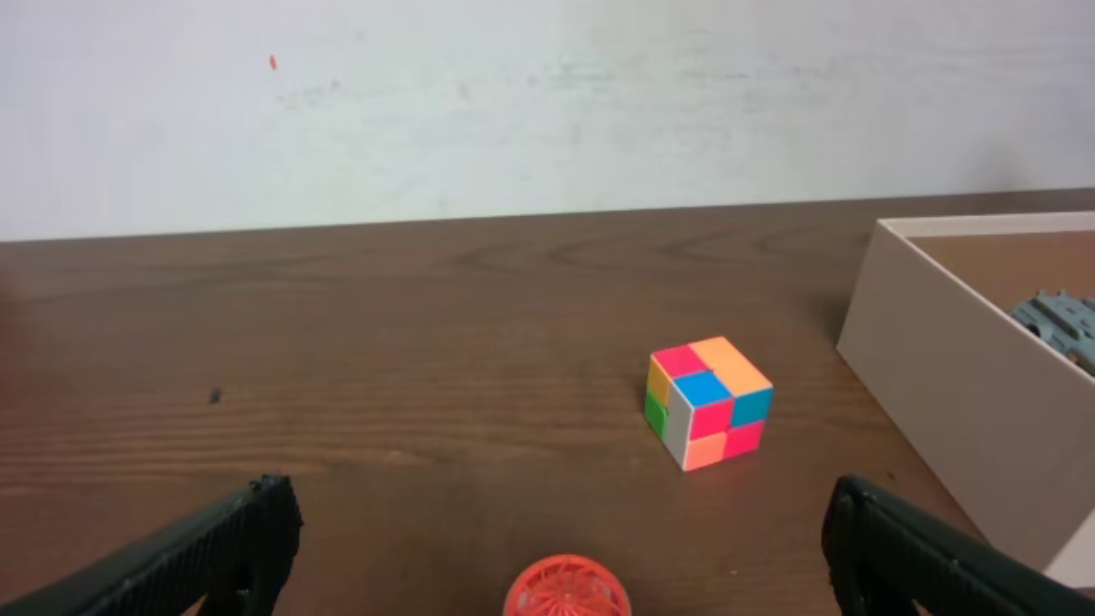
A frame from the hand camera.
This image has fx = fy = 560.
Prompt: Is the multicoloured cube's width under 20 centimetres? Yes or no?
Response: Yes

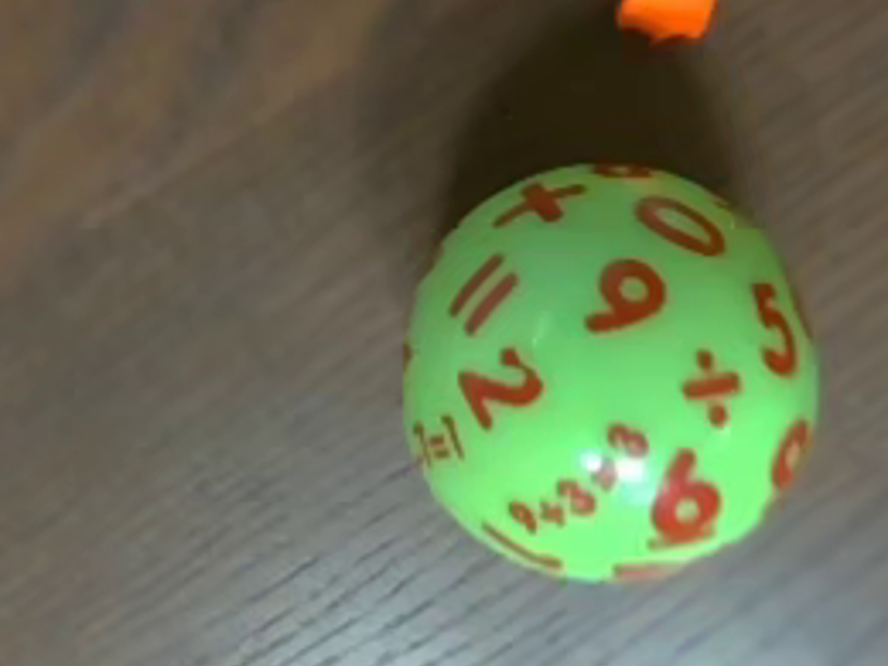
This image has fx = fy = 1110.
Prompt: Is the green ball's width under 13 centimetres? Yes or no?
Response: Yes

